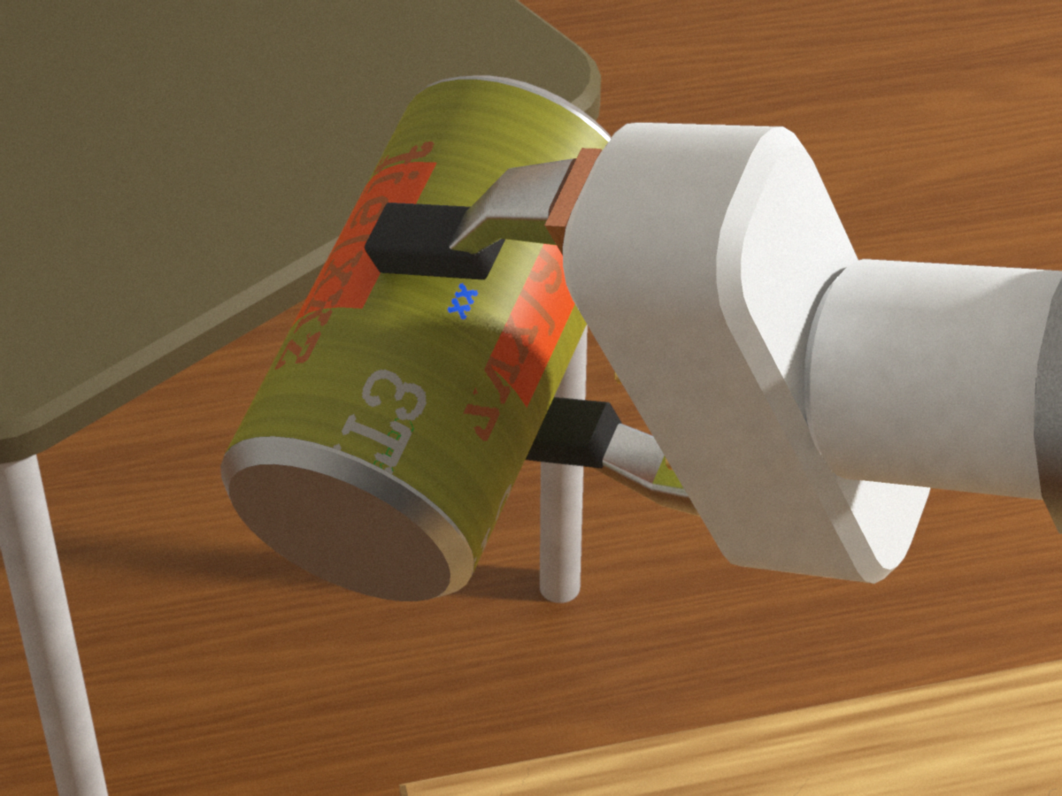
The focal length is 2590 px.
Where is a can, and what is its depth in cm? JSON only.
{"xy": [415, 365], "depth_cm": 60.7}
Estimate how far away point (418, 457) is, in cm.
59.9
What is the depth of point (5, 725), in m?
1.721
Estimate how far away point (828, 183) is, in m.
2.078
